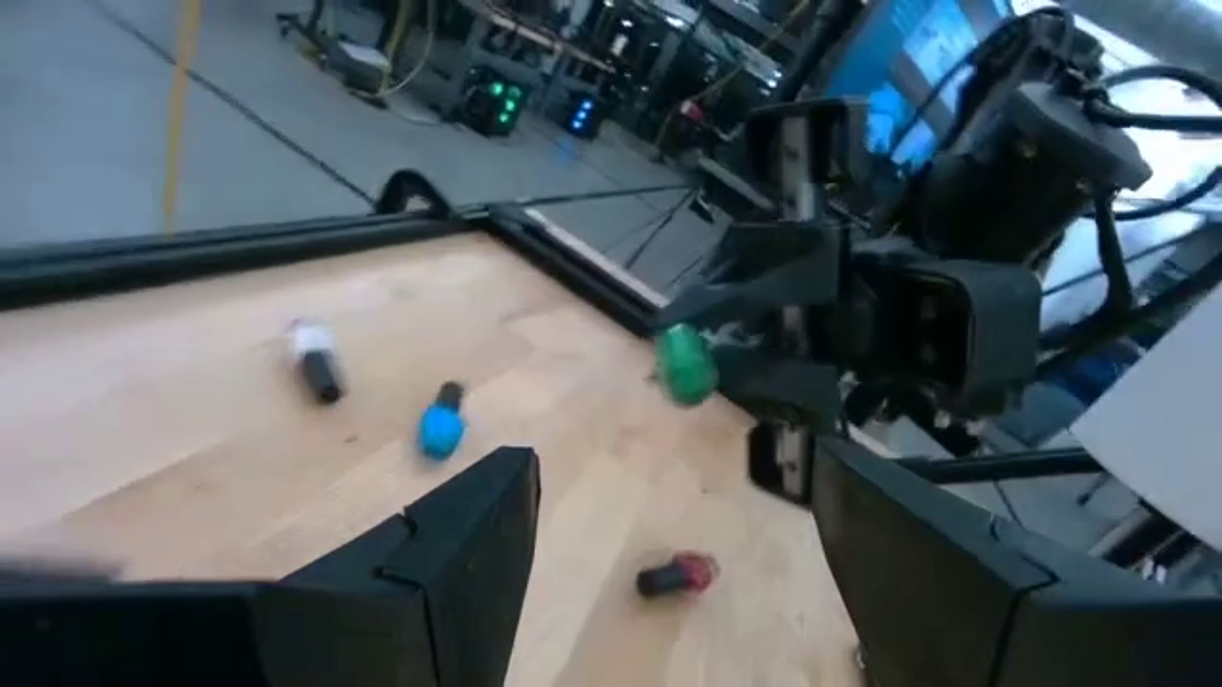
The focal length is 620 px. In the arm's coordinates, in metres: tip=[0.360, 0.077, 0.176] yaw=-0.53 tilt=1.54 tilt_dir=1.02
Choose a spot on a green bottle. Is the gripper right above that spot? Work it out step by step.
Green bottle: pixel (684, 355)
Spot straight below the gripper: below the image
Offset right in the image: about 0.021 m
Offset up in the image: about 0.097 m
Image right, in the arm's axes = (cos(yaw), sin(yaw)) = (cos(-0.53), sin(-0.53)) = (0.863, -0.506)
Image up, in the arm's axes = (-sin(yaw), cos(yaw)) = (0.506, 0.863)
Move = offset right * image right + offset up * image up = 0.021 * (0.863, -0.506) + 0.097 * (0.506, 0.863) = (0.067, 0.073) m
New position = tip + move = (0.360, 0.077) + (0.067, 0.073) = (0.427, 0.150) m
Distance to move = sqrt(0.067^2 + 0.073^2) = 0.099 m
Lined up (within 0.02 m)? 0.099 >= 0.02, so no
